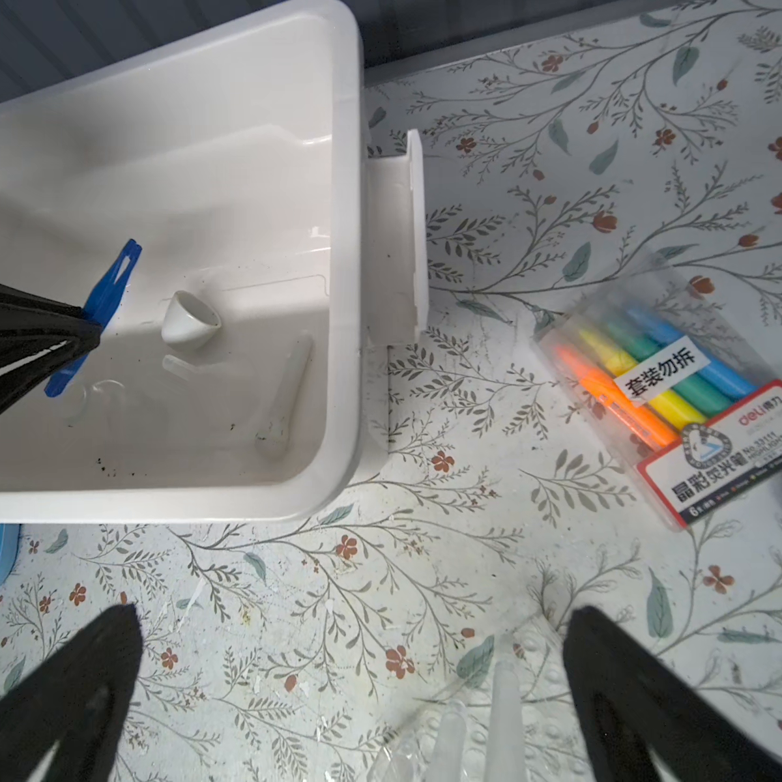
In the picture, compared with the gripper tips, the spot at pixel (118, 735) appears lower.
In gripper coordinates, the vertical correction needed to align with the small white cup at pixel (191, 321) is 1.4 inches down.
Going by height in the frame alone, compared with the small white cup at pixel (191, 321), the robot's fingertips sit lower.
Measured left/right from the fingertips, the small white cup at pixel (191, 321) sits 5.1 inches left.
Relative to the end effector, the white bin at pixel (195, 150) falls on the left.
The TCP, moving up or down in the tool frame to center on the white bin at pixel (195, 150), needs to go 3.3 inches up.
